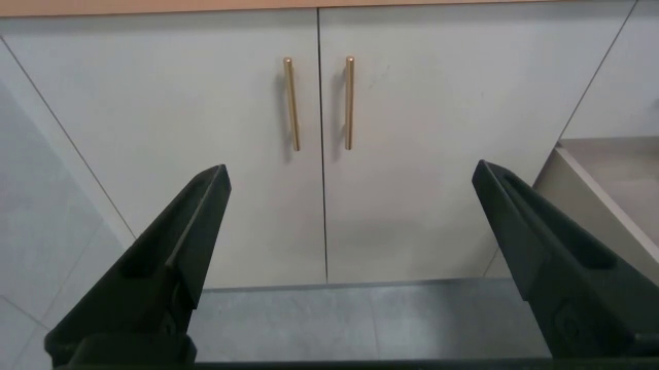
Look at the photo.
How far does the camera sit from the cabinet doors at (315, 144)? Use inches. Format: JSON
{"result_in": 20.8}

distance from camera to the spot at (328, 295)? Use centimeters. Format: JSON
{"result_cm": 91.0}

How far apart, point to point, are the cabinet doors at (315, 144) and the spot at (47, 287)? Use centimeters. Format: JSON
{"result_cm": 46.6}

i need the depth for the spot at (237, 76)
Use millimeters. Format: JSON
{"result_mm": 441}

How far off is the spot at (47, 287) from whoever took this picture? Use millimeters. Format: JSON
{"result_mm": 506}

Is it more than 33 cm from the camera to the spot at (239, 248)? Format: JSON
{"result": true}

